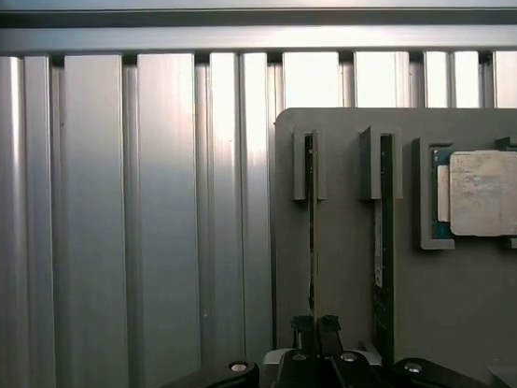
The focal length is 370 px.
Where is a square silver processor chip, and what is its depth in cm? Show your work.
Position in the image: (485, 194)
Endpoints: (489, 150), (489, 236)
Apparent size = 236 − 150 = 86 px
Real size ≈ 4.3 cm
Distance = focal length × real size / apparent size = 370 × 4.3 / 86 = 18.5 cm
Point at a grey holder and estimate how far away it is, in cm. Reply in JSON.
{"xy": [342, 252], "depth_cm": 19.6}
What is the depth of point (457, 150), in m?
0.188
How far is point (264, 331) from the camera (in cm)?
20.1
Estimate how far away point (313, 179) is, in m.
0.170
